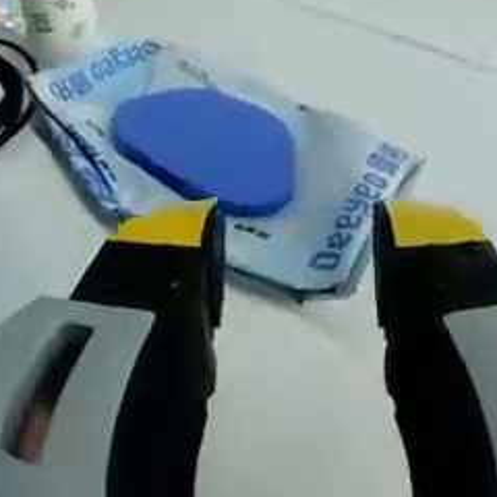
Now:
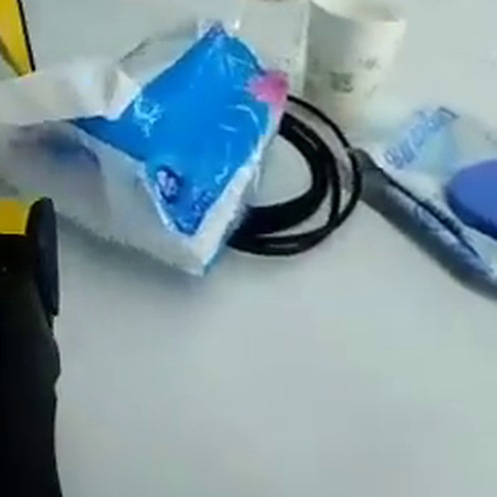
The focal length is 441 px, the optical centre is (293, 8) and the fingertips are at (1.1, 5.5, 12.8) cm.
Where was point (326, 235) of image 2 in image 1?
out of view
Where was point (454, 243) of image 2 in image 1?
[84, 167]
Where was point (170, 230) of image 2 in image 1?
out of view
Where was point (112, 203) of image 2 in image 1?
out of view
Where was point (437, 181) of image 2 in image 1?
[107, 109]
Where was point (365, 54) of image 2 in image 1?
out of view
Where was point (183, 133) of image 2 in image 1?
out of view
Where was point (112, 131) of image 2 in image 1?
out of view
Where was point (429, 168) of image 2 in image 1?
[102, 98]
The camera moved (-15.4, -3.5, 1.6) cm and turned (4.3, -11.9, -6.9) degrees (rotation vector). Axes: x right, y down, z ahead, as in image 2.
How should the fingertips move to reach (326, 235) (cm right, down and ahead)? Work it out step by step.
In image 1: out of view, so can't triangulate
Estimated depth ≈ 19.6 cm
Right of the camera ≈ 1.6 cm
Down from the camera ≈ 11.1 cm
From the fingertips = (right, down, depth) - fingertips = (1.6, 11.1, 19.6) - (1.1, 5.5, 12.8) = (0.5, 5.6, 6.8) cm
Between the fingers? no
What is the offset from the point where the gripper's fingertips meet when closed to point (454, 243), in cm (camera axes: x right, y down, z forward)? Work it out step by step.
In image 1: (84, 167)
Lens distortion: too large to triangulate
Estimated depth ≈ 19.2 cm
Right of the camera ≈ 8.2 cm
Down from the camera ≈ 12.0 cm
From the fingertips = (right, down, depth) - fingertips = (8.2, 12.0, 19.2) - (1.1, 5.5, 12.8) = (7.1, 6.5, 6.4) cm
Between the fingers? no
